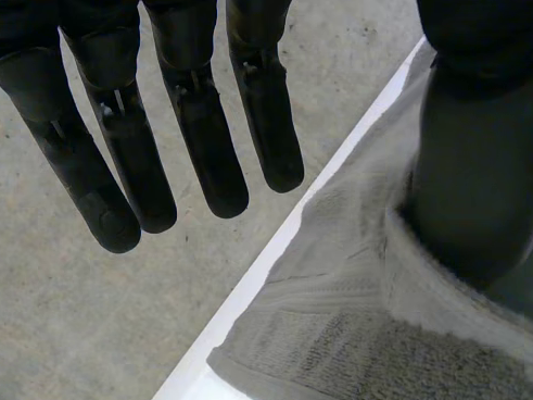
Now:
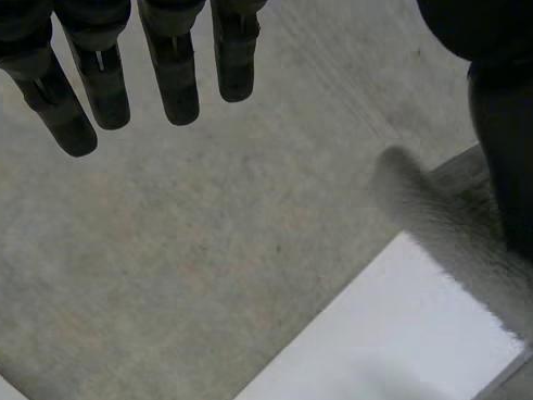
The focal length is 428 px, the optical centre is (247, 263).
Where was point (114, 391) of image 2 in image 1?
[55, 388]
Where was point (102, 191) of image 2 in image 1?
[18, 207]
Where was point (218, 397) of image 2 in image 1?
[153, 378]
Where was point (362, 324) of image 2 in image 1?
[256, 288]
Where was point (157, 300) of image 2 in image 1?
[83, 298]
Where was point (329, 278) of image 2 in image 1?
[236, 258]
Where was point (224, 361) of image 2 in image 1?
[153, 345]
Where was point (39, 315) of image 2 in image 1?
out of view
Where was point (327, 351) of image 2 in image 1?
[231, 317]
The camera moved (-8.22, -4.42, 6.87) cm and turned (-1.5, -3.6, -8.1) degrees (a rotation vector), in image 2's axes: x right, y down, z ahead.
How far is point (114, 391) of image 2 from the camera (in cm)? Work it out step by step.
In image 1: (55, 388)
Lens distortion: small
Corrected for the turn = (55, 388) rotated by (1.5, 3.6, 8.1) degrees = (73, 347)
Disparity in y = 347 - 391 = -44 px
Pixels from centre = 347 - 263 = 84 px
Depth = (focal length * move down - pixels from centre * move ahead) / disparity = (428 * (-4.42) - 84 * 6.87) / (-44) = (-1891.76 - 577.08) / (-44) = -2468.84 / (-44) = 56.1 cm
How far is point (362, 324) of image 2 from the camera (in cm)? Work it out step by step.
In image 1: (256, 288)
Lens distortion: small
Corrected for the turn = (256, 288) rotated by (1.5, 3.6, 8.1) degrees = (280, 280)
Disparity in x = 280 - 362 = -82 px
Pixels from centre = 280 - 247 = 33 px
Depth = (focal length * move right - pixels from centre * move ahead) / disparity = (428 * (-8.22) - 33 * 6.87) / (-82) = (-3518.16 - 226.71) / (-82) = -3744.87 / (-82) = 45.7 cm
